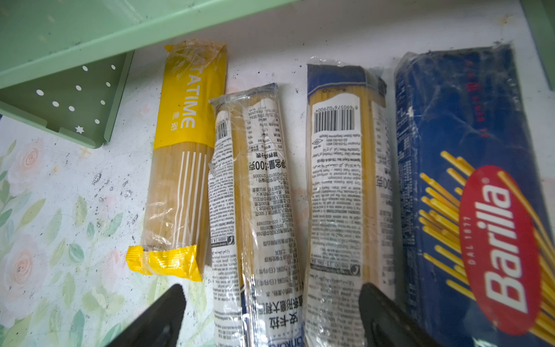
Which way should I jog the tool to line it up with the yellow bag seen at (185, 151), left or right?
Left.
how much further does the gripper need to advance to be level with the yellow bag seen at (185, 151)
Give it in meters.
About 0.133 meters.
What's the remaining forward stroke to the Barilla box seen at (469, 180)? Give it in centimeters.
About 4.4 centimeters.
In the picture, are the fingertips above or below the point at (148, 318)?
Above.
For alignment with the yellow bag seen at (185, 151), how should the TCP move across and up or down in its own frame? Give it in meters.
Left 0.087 meters; up 0.025 meters.
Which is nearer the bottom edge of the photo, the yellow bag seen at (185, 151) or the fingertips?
The fingertips.
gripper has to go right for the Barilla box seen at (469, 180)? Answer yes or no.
Yes.
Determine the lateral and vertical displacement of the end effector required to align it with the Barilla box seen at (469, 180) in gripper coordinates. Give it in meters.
Right 0.122 meters; up 0.036 meters.
